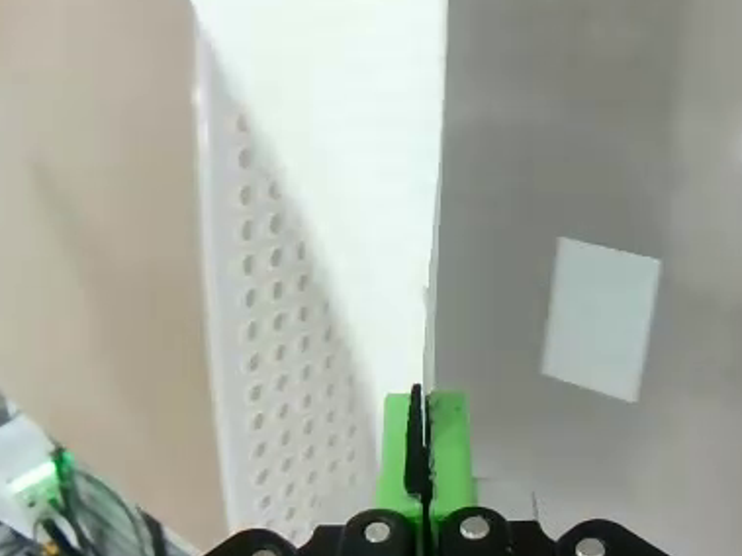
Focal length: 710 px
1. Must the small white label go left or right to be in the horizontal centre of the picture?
left
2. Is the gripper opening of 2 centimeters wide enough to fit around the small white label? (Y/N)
N
